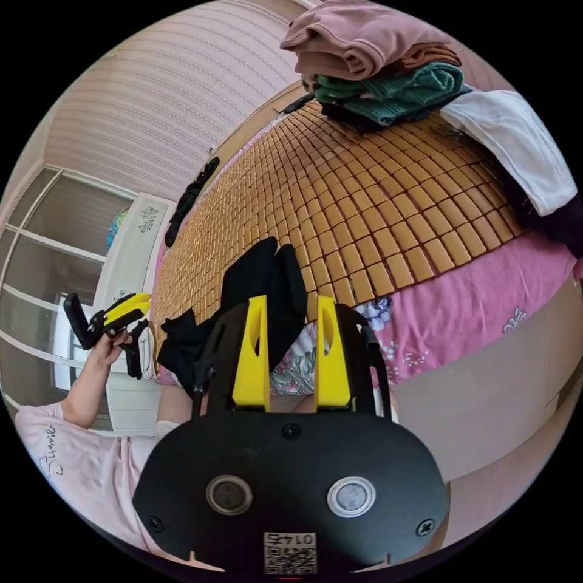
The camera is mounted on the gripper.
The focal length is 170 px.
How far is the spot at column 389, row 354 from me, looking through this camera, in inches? Its depth is about 6.7 in.
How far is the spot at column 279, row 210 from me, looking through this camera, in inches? Its depth is about 13.1 in.
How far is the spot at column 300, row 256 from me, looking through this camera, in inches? Its depth is about 10.7 in.
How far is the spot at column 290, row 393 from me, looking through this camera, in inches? Its depth is about 10.8 in.
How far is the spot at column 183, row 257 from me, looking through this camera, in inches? Its depth is about 29.4 in.
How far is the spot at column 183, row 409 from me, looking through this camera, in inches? Its depth is about 19.1 in.
